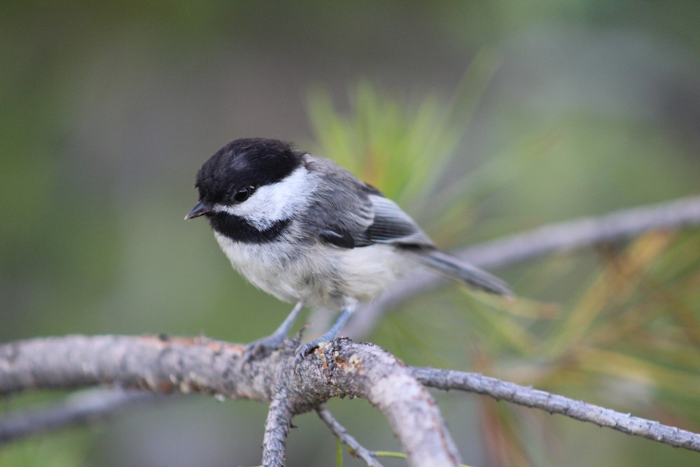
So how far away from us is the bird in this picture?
27.0 centimeters
